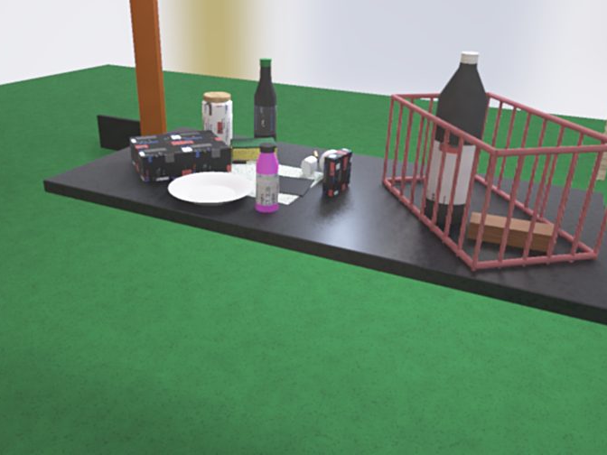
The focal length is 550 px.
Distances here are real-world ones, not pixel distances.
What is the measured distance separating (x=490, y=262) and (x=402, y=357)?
96.6cm

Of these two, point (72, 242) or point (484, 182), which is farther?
point (72, 242)

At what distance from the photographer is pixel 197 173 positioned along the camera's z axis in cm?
120.5

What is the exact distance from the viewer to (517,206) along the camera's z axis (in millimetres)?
1143

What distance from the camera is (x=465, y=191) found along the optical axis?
1.043m

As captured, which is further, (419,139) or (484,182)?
(484,182)

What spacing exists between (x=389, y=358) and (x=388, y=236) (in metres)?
0.893

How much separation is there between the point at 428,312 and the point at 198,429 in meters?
0.966

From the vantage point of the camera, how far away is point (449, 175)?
1.026 m

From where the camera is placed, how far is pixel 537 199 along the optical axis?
87.0 cm

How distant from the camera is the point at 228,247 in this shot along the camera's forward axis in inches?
96.31

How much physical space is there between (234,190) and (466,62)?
0.522 m

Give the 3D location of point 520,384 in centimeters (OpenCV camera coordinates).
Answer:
(66.7, 48.2, 170.6)

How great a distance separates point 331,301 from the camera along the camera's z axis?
6.839ft

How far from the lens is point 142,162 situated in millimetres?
1188

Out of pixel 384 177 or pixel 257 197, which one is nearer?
pixel 257 197

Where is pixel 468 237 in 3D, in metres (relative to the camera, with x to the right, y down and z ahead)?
(0.300, 0.019, 1.008)
